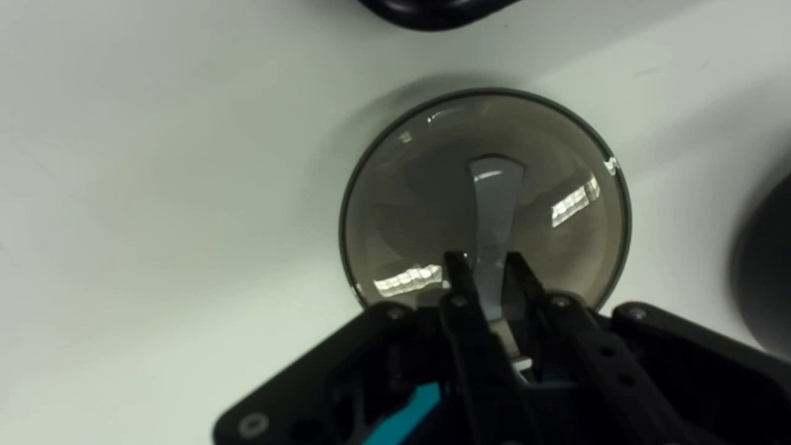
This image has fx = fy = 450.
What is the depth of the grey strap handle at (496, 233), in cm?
17.2
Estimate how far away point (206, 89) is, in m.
0.183
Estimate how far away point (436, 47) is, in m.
0.176
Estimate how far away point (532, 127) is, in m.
0.170
